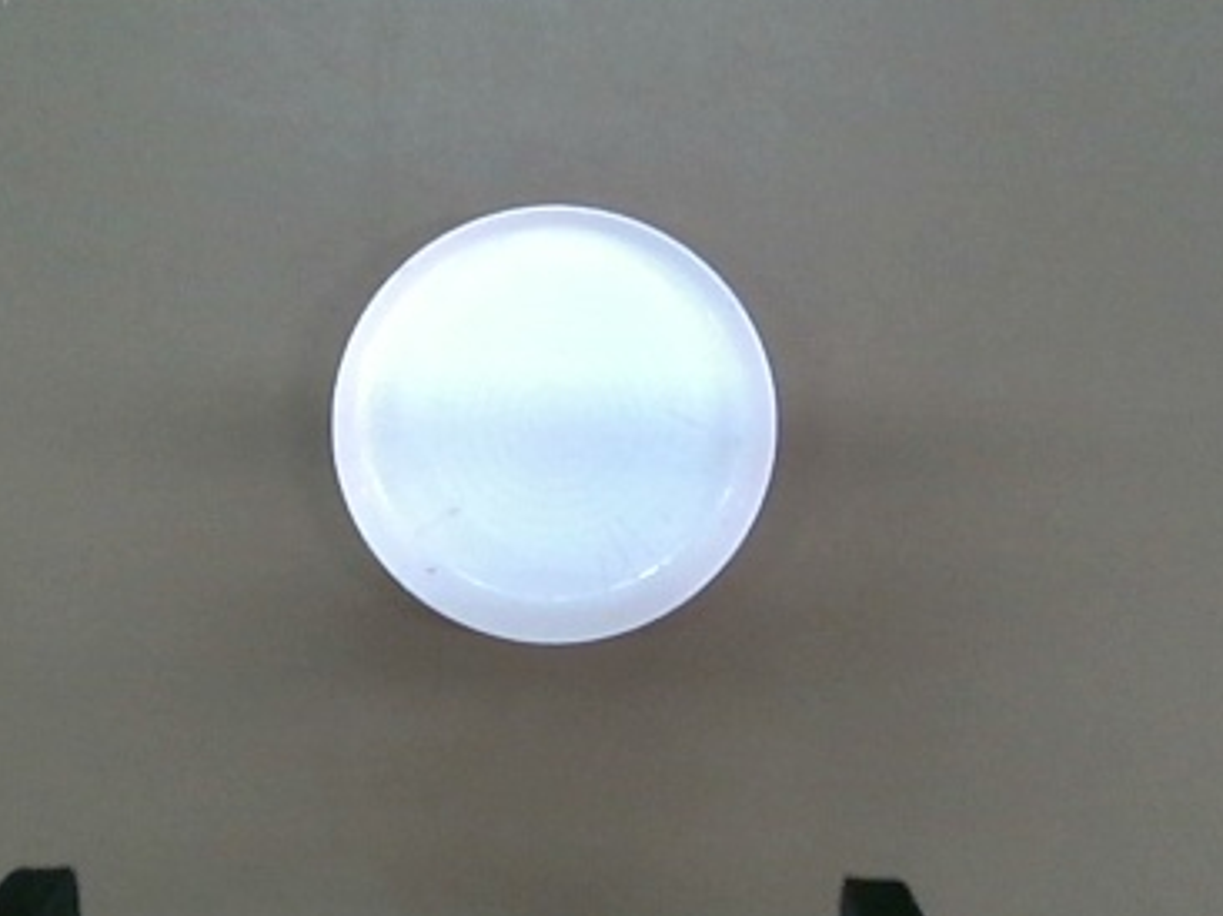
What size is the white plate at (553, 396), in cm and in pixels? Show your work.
Actual size: about 18.4 cm
Opposite edges: (332, 426), (773, 426)
Apparent size = 773 - 332 = 441 px
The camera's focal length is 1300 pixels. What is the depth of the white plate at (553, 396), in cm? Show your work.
Depth = focal length * actual size / apparent size = 1300 * 18.4 / 441 = 54.2 cm
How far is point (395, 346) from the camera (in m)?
0.537
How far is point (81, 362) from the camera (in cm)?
54.7
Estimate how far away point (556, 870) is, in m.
0.594
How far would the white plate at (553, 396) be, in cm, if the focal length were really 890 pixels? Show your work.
Depth = focal length * actual size / apparent size = 890 * 18.4 / 441 = 37.1 cm
